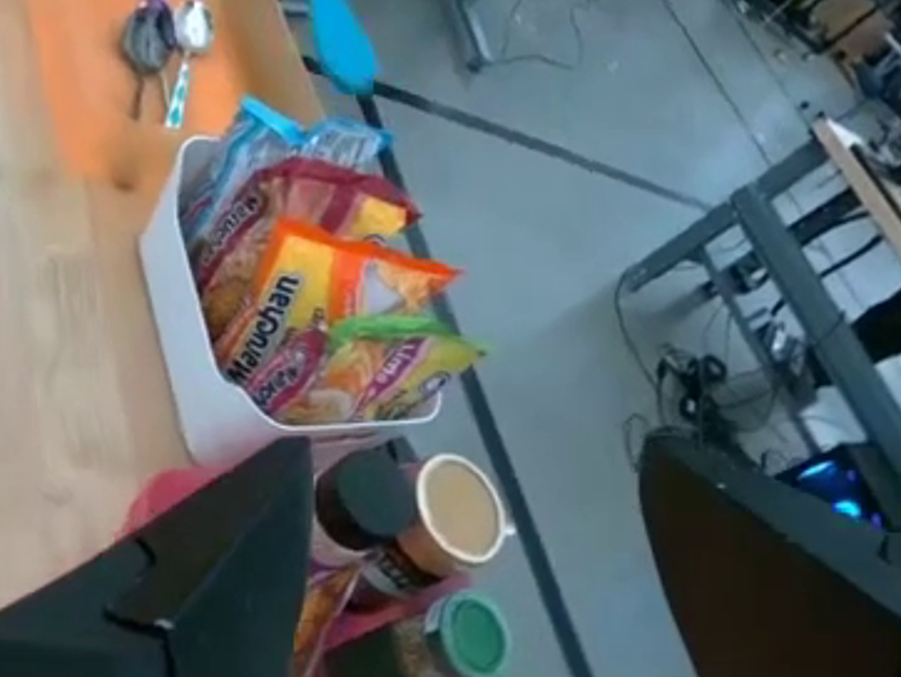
Relative to where the hand is now, is the white tray @ (190,349) left or right?
left

If the end effector travels 70 centimetres straight along where it's pointed, does it stop short of the white tray @ (190,349)?
no

